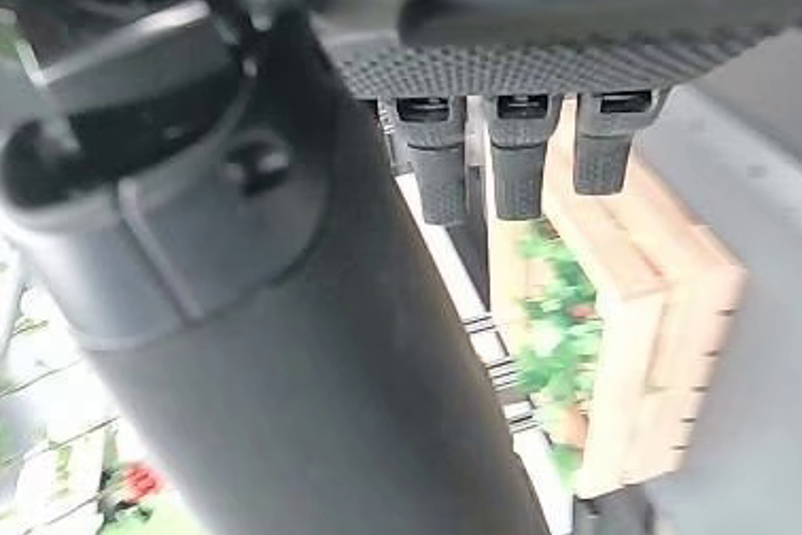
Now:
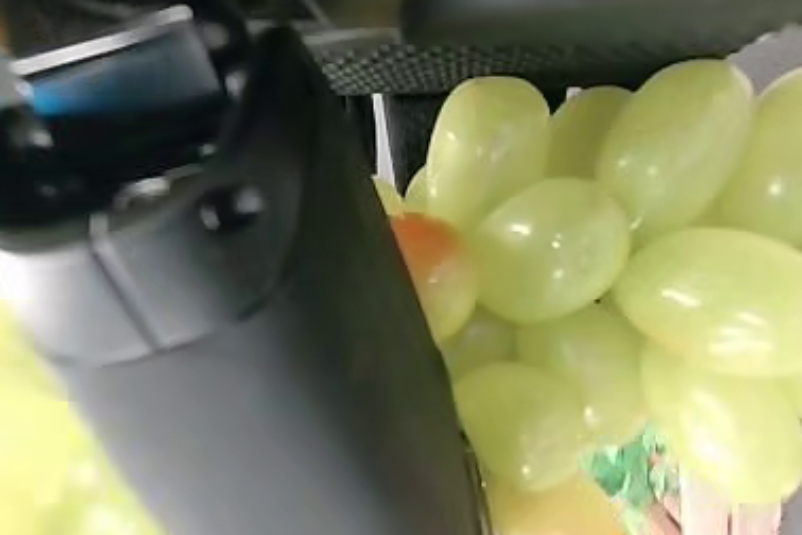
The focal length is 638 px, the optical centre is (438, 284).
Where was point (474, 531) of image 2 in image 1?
on the gripper
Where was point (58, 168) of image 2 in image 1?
on the gripper
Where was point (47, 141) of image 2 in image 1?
on the gripper
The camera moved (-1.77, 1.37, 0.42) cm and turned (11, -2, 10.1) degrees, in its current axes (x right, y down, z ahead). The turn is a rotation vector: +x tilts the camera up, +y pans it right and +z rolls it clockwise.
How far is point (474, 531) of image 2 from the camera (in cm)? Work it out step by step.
Same point in image 1: it moves with the camera, so can't triangulate
Depth by eye ≈ 8.6 cm
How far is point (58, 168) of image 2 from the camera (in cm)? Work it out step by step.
Same point in image 1: it moves with the camera, so can't triangulate
Depth by eye ≈ 5.4 cm
